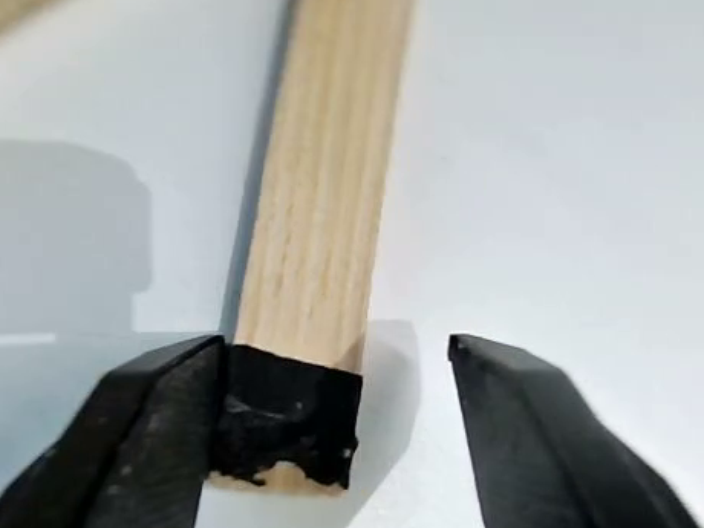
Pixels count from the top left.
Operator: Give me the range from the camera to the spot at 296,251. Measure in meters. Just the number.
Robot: 0.103
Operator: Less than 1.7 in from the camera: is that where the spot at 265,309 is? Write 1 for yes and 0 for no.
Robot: 0
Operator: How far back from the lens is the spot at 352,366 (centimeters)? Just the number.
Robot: 9.8
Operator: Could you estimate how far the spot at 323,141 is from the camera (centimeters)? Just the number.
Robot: 11.2
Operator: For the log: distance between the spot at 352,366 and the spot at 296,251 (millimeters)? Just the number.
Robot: 28
